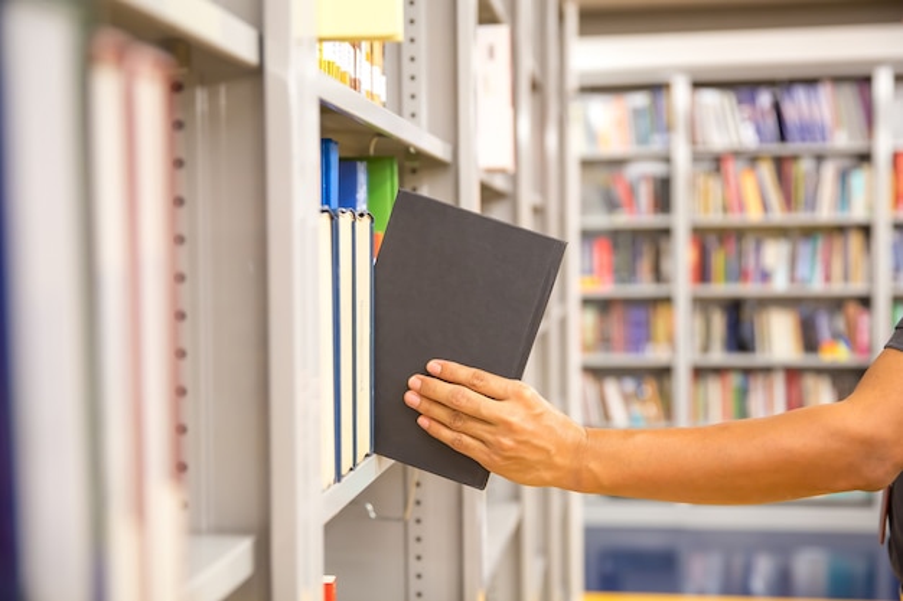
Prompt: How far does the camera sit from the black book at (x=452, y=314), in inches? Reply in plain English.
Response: The black book at (x=452, y=314) has a depth from the camera of 56.1 inches.

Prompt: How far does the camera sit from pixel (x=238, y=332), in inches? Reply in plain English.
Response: Pixel (x=238, y=332) has a depth from the camera of 45.6 inches.

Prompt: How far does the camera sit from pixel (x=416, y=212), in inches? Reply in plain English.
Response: Pixel (x=416, y=212) has a depth from the camera of 55.9 inches.

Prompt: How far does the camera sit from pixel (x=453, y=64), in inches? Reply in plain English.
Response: Pixel (x=453, y=64) has a depth from the camera of 69.3 inches.

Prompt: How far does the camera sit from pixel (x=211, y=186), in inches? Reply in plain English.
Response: Pixel (x=211, y=186) has a depth from the camera of 45.5 inches.

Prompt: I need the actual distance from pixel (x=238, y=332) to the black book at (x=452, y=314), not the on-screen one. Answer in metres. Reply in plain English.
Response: The straight-line distance between pixel (x=238, y=332) and the black book at (x=452, y=314) is 0.309 metres.

